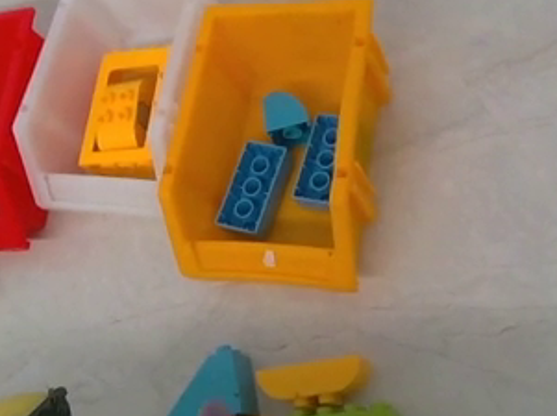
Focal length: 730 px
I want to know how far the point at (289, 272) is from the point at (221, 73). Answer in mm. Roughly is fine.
roughly 147 mm
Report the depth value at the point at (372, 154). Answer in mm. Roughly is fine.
roughly 501 mm
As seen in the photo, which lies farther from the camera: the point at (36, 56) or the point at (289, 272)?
the point at (36, 56)
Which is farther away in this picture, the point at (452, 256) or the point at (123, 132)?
the point at (123, 132)
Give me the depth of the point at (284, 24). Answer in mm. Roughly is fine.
roughly 480 mm
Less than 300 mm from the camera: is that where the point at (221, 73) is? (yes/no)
no
